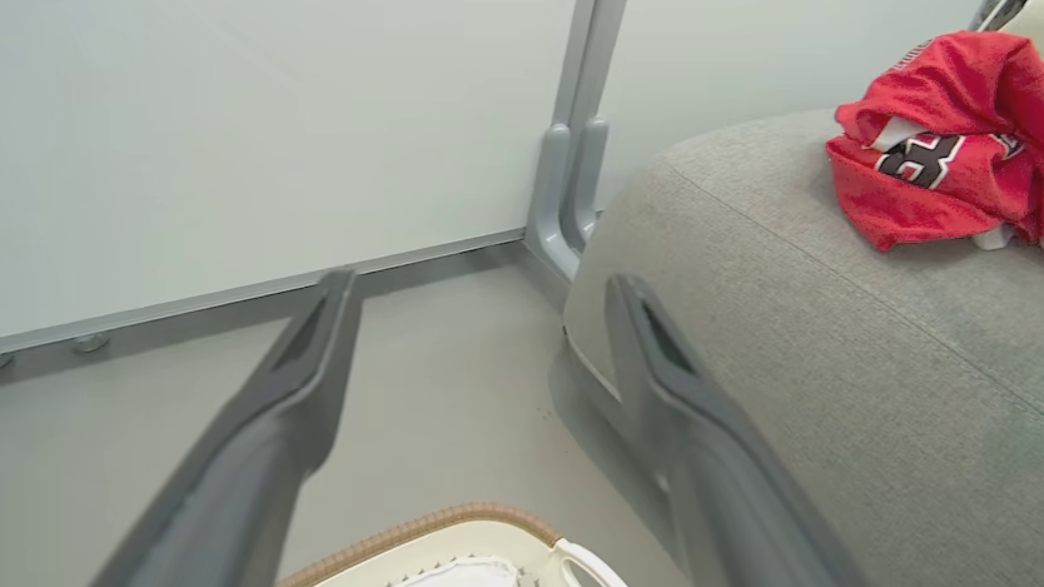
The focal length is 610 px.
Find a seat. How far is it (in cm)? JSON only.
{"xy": [914, 429], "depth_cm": 38.5}
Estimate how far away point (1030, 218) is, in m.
0.41
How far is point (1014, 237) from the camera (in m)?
0.43
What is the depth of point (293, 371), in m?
0.09
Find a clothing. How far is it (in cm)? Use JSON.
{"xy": [990, 142], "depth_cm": 39.8}
